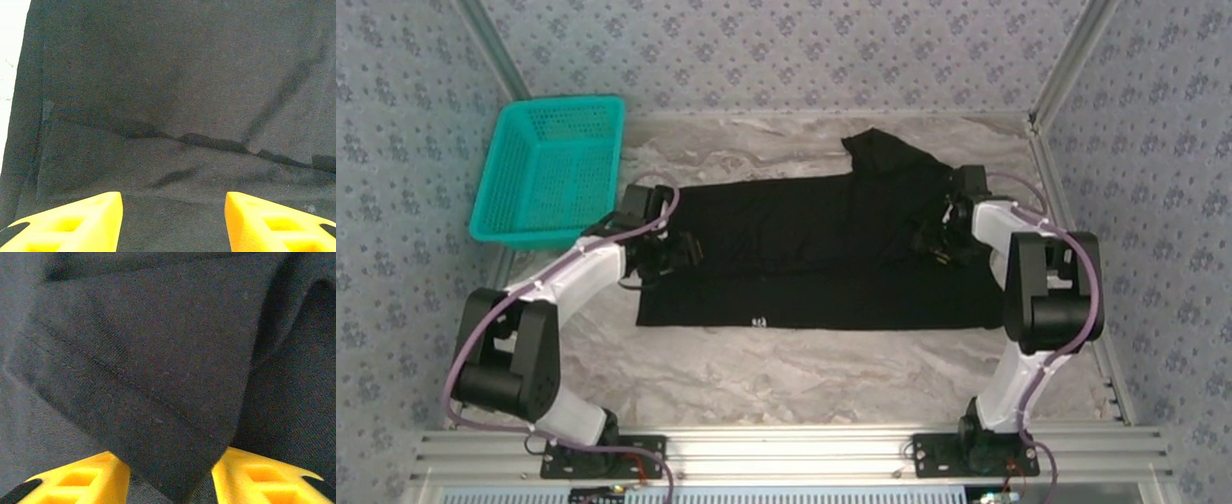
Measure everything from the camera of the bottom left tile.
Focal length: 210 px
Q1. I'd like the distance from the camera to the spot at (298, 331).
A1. 3.0 in

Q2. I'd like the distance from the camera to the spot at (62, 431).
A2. 4.6 in

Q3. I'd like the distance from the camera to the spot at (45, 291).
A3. 3.8 in

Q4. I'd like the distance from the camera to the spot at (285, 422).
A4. 3.3 in

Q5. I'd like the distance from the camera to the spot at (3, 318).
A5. 4.3 in

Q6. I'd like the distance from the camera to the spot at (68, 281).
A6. 3.7 in

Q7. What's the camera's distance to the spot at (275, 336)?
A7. 3.1 in

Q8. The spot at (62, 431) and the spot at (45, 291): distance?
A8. 2.9 in

